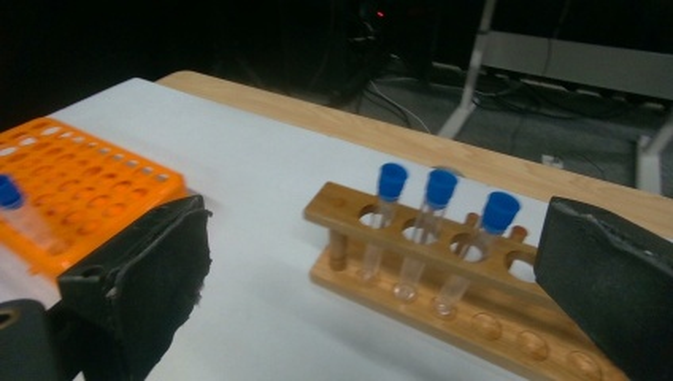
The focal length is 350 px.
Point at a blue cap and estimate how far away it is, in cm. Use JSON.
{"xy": [500, 210], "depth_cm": 17.1}
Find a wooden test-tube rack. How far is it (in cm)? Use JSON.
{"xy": [508, 324], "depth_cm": 24.0}
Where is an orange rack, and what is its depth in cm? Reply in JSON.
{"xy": [92, 186], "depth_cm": 30.9}
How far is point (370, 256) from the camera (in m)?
0.248
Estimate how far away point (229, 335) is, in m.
0.253
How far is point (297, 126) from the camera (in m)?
0.509
